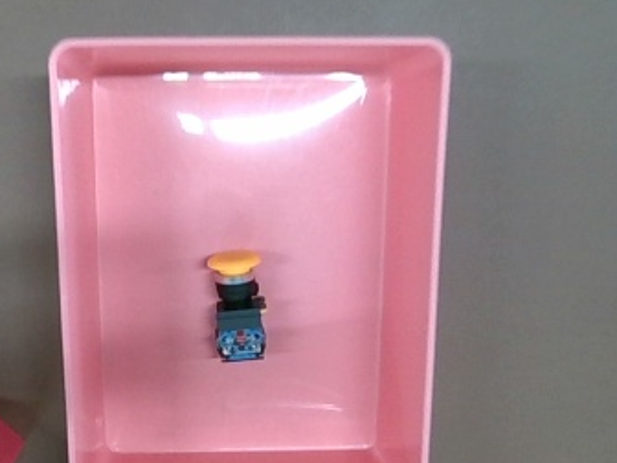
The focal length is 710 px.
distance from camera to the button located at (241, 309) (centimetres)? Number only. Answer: 51
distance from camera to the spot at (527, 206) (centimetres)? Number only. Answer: 57
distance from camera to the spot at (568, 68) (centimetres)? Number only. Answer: 55
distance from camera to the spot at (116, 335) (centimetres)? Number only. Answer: 54
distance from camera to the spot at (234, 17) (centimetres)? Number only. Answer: 51
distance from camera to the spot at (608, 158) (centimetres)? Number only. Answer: 57
